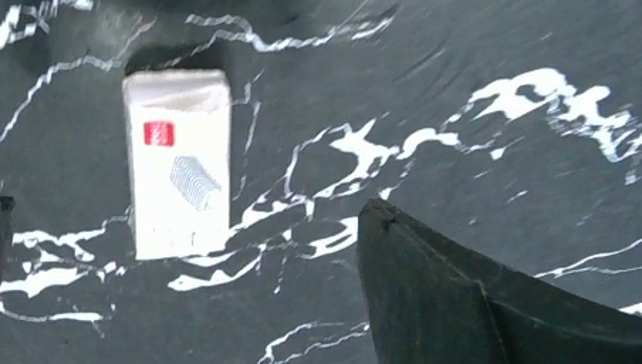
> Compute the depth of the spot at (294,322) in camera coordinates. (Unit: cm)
25.4 centimeters
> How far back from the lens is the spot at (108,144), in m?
0.184 meters
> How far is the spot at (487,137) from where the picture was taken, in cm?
21.0 centimeters
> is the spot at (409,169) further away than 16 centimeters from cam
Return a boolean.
true
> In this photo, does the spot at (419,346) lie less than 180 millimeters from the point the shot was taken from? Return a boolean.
true
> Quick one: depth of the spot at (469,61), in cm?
19.0 centimeters
